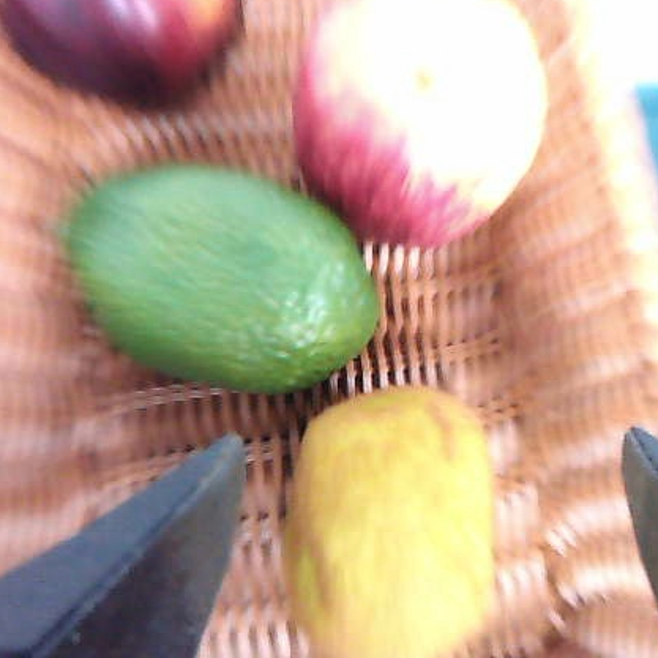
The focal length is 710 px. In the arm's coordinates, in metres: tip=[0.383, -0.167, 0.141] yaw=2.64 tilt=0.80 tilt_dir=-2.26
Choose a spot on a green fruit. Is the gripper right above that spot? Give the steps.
Green fruit: at (221, 281)
Spot straight below the gripper: (398, 494)
Error right in the image ~ -0.046 m
Error up in the image ~ 0.050 m
Image right, in the arm's axes = (cos(yaw), sin(yaw)) = (cos(2.64), sin(2.64)) = (-0.877, 0.481)
Image up, in the arm's axes = (-sin(yaw), cos(yaw)) = (-0.481, -0.877)
Move = error right * image right + error up * image up = -0.046 * (-0.877, 0.481) + 0.050 * (-0.481, -0.877) = (0.016, -0.066) m
Target = tip + move = (0.383, -0.167) + (0.016, -0.066) = (0.399, -0.233) m
Distance to move = sqrt(0.016**2 + (-0.066)**2) = 0.068 m
Lined up (within 0.02 m)? 0.068 >= 0.02, so no
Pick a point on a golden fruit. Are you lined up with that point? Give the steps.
Golden fruit: at (388, 518)
Spot straight below the gripper: (398, 494)
Error right in the image ~ -0.002 m
Error up in the image ~ -0.005 m
Image right, in the arm's axes = (cos(yaw), sin(yaw)) = (cos(2.64), sin(2.64)) = (-0.877, 0.481)
Image up, in the arm's axes = (-sin(yaw), cos(yaw)) = (-0.481, -0.877)
Move = error right * image right + error up * image up = -0.002 * (-0.877, 0.481) + (-0.005) * (-0.481, -0.877) = (0.004, 0.003) m
Target = tip + move = (0.383, -0.167) + (0.004, 0.003) = (0.387, -0.164) m
Distance to move = sqrt(0.004**2 + 0.003**2) = 0.005 m
Lined up (within 0.02 m)? 0.005 < 0.02, so yes
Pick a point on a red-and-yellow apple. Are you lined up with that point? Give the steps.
Red-and-yellow apple: at (417, 108)
Spot straight below the gripper: (398, 494)
Error right in the image ~ -0.001 m
Error up in the image ~ 0.092 m
Image right, in the arm's axes = (cos(yaw), sin(yaw)) = (cos(2.64), sin(2.64)) = (-0.877, 0.481)
Image up, in the arm's axes = (-sin(yaw), cos(yaw)) = (-0.481, -0.877)
Move = error right * image right + error up * image up = -0.001 * (-0.877, 0.481) + 0.092 * (-0.481, -0.877) = (-0.043, -0.081) m
Target = tip + move = (0.383, -0.167) + (-0.043, -0.081) = (0.340, -0.248) m
Distance to move = sqrt((-0.043)**2 + (-0.081)**2) = 0.092 m
Lined up (within 0.02 m)? 0.092 >= 0.02, so no
